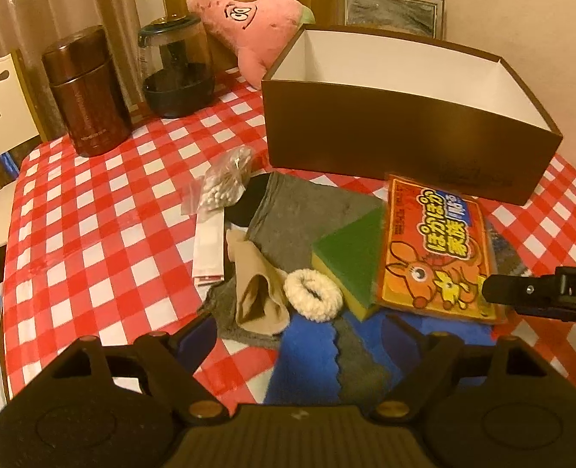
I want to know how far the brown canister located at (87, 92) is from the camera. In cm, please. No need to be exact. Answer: About 36 cm.
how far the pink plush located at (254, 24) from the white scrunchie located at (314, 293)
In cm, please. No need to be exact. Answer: About 45 cm.
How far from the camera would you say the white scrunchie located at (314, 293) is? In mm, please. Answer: About 242 mm.
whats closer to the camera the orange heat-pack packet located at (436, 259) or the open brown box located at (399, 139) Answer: The orange heat-pack packet.
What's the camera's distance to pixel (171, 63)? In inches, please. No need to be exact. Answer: About 16 in.
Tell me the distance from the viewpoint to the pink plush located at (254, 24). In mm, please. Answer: About 446 mm.
